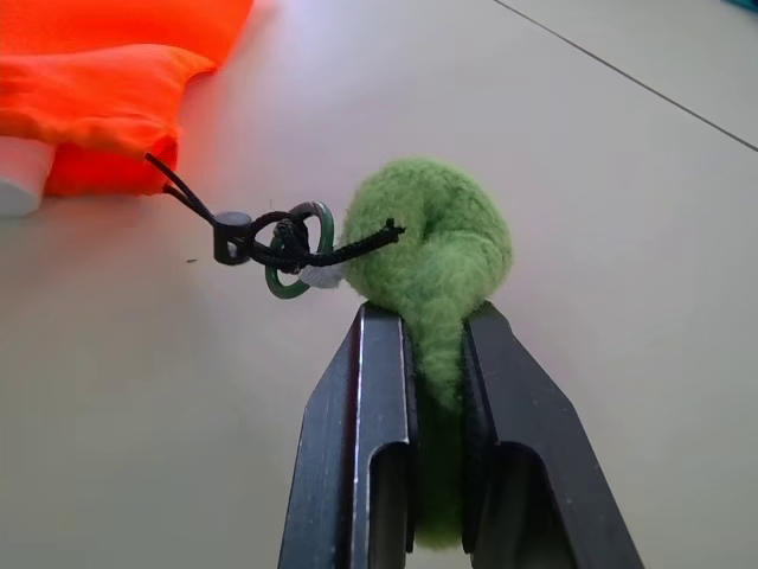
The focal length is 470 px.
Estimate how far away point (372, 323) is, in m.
0.078
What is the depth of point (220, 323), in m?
0.142
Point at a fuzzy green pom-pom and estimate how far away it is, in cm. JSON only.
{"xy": [432, 277], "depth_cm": 7.9}
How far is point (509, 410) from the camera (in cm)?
6.1
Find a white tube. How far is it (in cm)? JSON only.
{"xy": [25, 159], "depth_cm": 15.2}
